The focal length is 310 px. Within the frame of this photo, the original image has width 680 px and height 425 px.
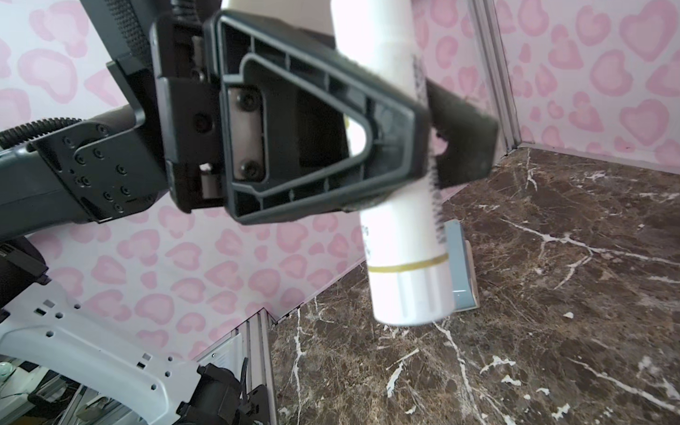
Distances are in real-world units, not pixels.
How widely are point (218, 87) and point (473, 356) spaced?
410mm

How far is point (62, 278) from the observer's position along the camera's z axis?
0.62 metres

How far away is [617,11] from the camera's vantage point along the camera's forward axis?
18.03 inches

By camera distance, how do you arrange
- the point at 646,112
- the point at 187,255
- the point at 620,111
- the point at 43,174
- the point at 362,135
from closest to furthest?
the point at 362,135 < the point at 43,174 < the point at 646,112 < the point at 620,111 < the point at 187,255

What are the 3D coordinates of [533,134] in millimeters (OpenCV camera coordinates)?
(461, -170, 723)

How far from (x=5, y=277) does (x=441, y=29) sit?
2.510 feet

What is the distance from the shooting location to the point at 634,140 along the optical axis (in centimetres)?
51.4

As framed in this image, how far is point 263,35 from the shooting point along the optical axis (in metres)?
0.10

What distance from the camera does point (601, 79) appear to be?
0.52 m

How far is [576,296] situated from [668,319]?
0.288ft

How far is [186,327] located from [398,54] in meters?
0.77

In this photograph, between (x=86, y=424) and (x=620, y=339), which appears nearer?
(x=620, y=339)

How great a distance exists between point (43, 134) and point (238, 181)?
0.575 ft

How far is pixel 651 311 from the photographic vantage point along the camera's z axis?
320 millimetres

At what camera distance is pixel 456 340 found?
419 millimetres

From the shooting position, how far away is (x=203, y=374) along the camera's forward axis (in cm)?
39.6

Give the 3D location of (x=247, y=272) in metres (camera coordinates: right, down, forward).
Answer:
(-0.204, 0.129, 0.716)

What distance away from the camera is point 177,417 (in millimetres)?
358

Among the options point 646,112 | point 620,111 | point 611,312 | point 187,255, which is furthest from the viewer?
point 187,255

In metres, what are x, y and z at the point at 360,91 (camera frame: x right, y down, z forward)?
(0.005, -0.027, 0.077)

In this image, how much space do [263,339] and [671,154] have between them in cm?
78.8

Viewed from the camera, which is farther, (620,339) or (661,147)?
(661,147)

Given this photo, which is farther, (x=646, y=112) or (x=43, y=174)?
(x=646, y=112)
